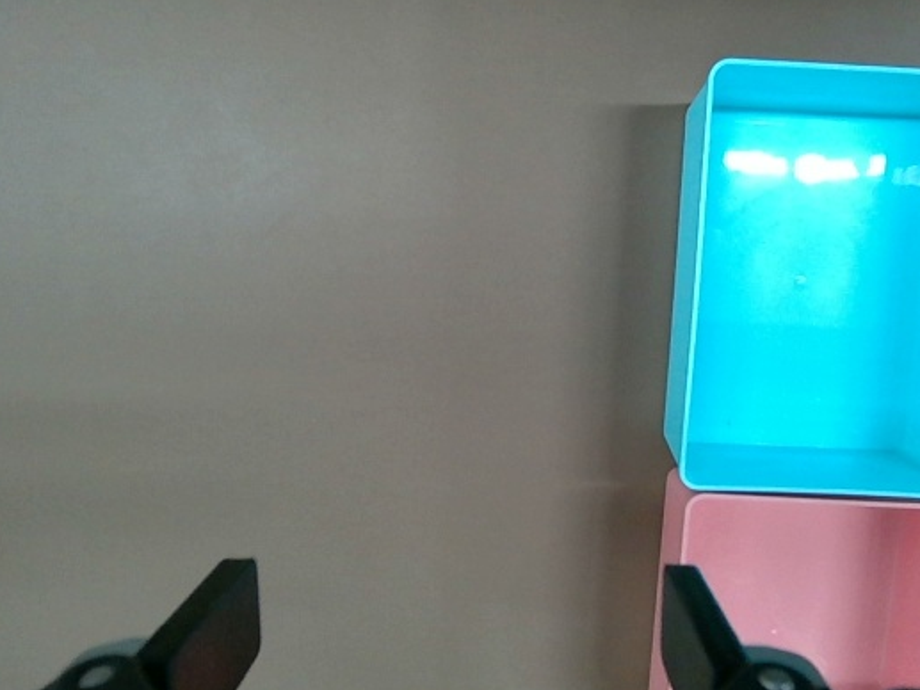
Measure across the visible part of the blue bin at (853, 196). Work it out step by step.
Actual size ~ 32.3 cm
Edge pixels: (833, 493), (864, 66)
Size in the image = sqrt((864 - 833)**2 + (493 - 66)**2) = 428 px
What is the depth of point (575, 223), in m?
0.60
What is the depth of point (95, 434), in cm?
62.2
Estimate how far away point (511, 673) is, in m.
0.65
